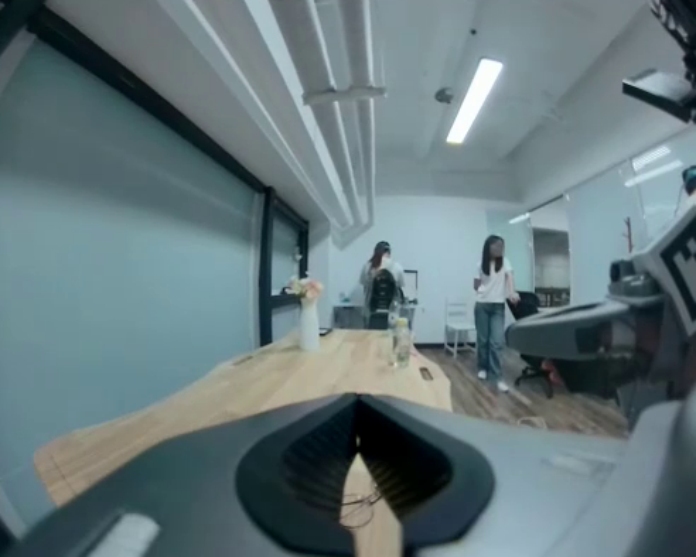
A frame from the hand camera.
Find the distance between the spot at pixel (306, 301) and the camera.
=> Around 0.95m
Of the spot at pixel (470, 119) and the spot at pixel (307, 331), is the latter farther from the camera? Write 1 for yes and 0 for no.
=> 0
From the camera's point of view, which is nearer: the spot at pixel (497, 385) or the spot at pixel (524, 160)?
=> The spot at pixel (497, 385)
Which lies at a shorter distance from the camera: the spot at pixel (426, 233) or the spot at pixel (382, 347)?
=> The spot at pixel (382, 347)
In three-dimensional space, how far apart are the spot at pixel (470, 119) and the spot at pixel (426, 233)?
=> Around 1.83m
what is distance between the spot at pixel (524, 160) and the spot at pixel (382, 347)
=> Around 4.34m
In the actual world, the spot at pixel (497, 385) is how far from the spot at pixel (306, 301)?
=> Around 2.25m
